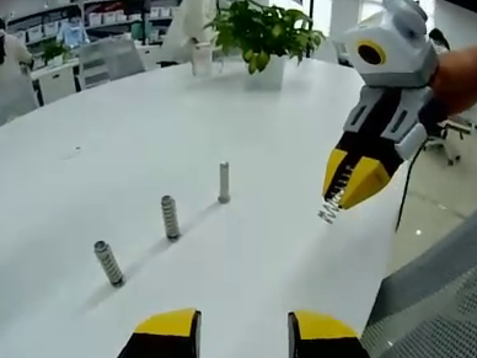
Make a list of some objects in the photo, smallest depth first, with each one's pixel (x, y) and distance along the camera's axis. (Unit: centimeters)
1. green potted plant: [266, 37], 72.0 cm
2. white cabinet: [57, 84], 202.7 cm
3. gray mesh chair: [122, 58], 220.2 cm
4. green potted plant: [53, 51], 223.9 cm
5. gray mesh chair: [94, 68], 228.5 cm
6. white cabinet: [149, 55], 283.2 cm

